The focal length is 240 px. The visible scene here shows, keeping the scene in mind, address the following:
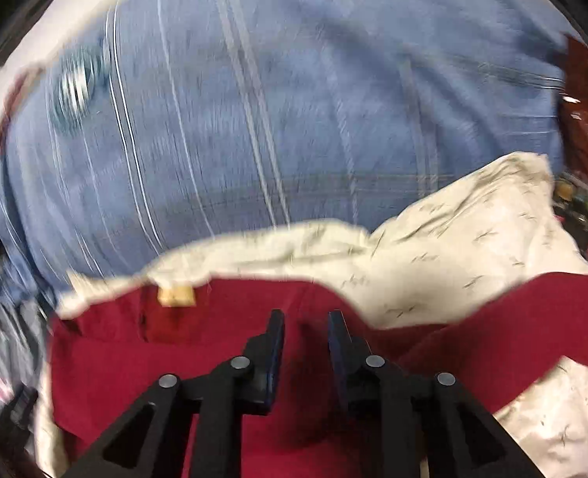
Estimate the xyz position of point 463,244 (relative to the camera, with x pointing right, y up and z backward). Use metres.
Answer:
(0.150, -0.003, -0.175)

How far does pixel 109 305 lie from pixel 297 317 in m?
0.25

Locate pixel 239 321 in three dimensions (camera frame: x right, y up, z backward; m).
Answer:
(-0.045, -0.068, -0.188)

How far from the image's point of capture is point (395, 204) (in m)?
0.23

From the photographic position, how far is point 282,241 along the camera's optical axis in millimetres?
250

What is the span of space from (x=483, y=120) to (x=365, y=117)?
0.14 meters

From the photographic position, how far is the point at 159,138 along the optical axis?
21.5 centimetres

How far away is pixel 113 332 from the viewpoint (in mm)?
203

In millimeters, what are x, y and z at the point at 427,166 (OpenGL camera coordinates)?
(132, 74, -206)

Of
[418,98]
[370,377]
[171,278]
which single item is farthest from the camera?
[171,278]

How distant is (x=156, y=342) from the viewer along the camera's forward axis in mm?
190

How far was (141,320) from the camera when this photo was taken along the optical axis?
215 mm

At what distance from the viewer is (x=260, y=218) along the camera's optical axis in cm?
24.8

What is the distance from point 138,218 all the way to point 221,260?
12.1cm

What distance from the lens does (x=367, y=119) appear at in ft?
0.64

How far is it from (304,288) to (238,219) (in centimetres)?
10.6

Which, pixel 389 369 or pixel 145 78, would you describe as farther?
pixel 145 78

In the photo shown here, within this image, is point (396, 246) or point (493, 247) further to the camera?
point (396, 246)

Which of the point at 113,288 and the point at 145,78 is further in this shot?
the point at 113,288

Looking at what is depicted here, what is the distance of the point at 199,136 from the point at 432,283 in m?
0.25

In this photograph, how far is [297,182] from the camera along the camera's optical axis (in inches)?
9.02

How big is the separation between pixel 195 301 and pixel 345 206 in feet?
0.59

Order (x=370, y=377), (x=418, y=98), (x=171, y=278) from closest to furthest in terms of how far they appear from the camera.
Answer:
(x=370, y=377) → (x=418, y=98) → (x=171, y=278)
